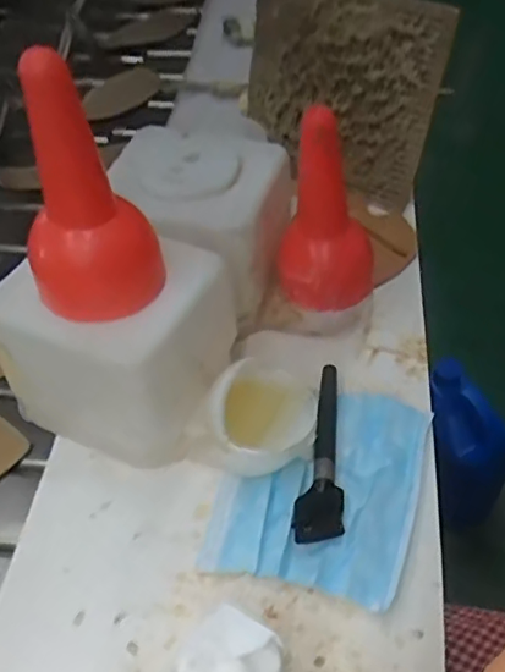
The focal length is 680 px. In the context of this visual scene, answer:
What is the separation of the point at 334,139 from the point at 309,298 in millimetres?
114

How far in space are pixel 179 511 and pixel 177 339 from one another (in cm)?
10.9

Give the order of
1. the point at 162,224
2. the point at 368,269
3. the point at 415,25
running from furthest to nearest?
the point at 415,25 > the point at 368,269 > the point at 162,224

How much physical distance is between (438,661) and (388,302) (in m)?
0.27

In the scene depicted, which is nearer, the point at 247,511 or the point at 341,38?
the point at 247,511

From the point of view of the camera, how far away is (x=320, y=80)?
59.1 centimetres

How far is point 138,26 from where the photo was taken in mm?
988

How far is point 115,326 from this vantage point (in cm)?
39.3

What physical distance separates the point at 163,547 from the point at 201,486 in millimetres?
45

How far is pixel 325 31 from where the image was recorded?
571mm

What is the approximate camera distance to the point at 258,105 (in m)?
0.63

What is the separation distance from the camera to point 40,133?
13.48 inches

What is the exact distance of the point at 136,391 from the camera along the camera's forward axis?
39.7cm

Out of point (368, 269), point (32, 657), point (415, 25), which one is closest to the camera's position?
point (32, 657)

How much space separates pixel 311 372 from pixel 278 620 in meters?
0.19

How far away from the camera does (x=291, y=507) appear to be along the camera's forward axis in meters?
0.42

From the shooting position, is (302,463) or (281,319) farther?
(281,319)

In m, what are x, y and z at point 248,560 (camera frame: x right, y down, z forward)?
(-0.002, 0.133, 0.397)

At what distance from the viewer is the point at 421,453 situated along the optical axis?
443 mm

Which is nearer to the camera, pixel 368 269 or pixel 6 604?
pixel 6 604

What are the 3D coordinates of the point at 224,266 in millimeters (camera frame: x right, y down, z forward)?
(-17, -43, 436)

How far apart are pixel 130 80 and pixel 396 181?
41.0 centimetres

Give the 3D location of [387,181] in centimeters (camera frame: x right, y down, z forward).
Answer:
(12.0, -13.7, 61.1)
